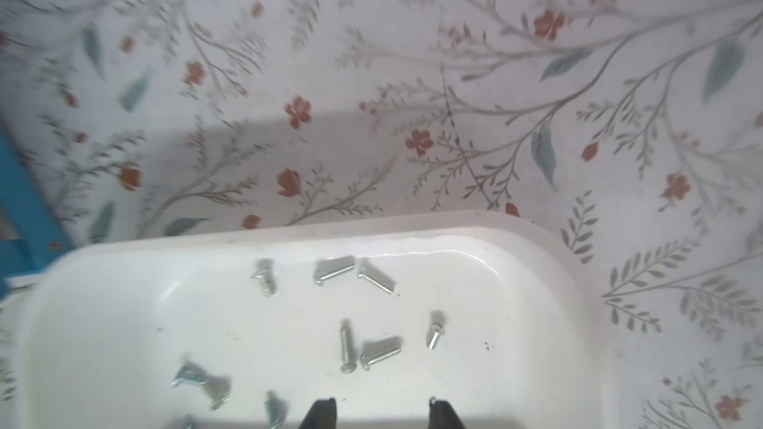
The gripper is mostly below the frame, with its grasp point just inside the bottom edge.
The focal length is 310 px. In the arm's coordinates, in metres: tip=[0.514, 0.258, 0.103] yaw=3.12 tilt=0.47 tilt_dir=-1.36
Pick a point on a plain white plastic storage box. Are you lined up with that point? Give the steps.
Plain white plastic storage box: at (131, 308)
Spot straight below the gripper: (399, 336)
Gap right in the image ≈ -0.152 m
Gap up in the image ≈ 0.015 m
Image right, in the arm's axes = (cos(yaw), sin(yaw)) = (cos(3.12), sin(3.12)) = (-1.000, 0.022)
Image up, in the arm's axes = (-sin(yaw), cos(yaw)) = (-0.022, -1.000)
Move = gap right · image right + gap up · image up = -0.152 · (-1.000, 0.022) + 0.015 · (-0.022, -1.000) = (0.152, -0.018) m
Target = tip + move = (0.514, 0.258) + (0.152, -0.018) = (0.666, 0.240) m
Length of the move = √(0.152² + (-0.018)²) = 0.153 m
Lined up (within 0.02 m)? 0.153 ≥ 0.02, so no
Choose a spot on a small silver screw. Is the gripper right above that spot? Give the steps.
Small silver screw: at (275, 420)
Spot straight below the gripper: (399, 336)
Gap right in the image ≈ -0.076 m
Gap up in the image ≈ -0.053 m
Image right, in the arm's axes = (cos(yaw), sin(yaw)) = (cos(3.12), sin(3.12)) = (-1.000, 0.022)
Image up, in the arm's axes = (-sin(yaw), cos(yaw)) = (-0.022, -1.000)
Move = gap right · image right + gap up · image up = -0.076 · (-1.000, 0.022) + (-0.053) · (-0.022, -1.000) = (0.077, 0.051) m
Target = tip + move = (0.514, 0.258) + (0.077, 0.051) = (0.591, 0.309) m
Length of the move = √(0.077² + 0.051²) = 0.092 m
Lined up (within 0.02 m)? 0.092 ≥ 0.02, so no
